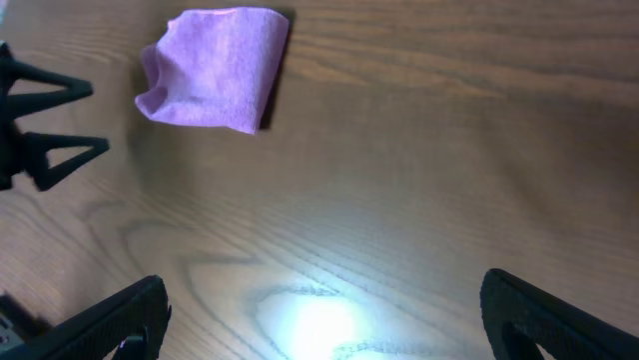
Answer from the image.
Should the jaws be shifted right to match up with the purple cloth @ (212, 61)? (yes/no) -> no
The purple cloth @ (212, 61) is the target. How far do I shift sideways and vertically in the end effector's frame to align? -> left 4.4in; up 1.7in
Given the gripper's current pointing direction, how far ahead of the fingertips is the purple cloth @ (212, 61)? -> 11.3in
